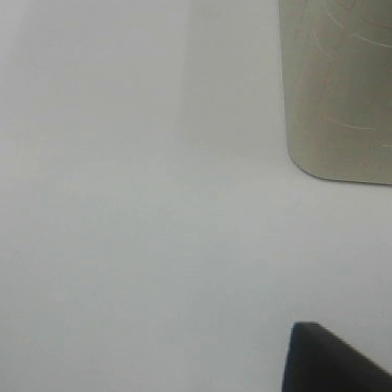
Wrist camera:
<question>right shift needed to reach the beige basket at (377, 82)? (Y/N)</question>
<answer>Y</answer>
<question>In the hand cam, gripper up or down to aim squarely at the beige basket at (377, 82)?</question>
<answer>up</answer>
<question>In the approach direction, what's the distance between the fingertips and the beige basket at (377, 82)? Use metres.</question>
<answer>0.213</answer>
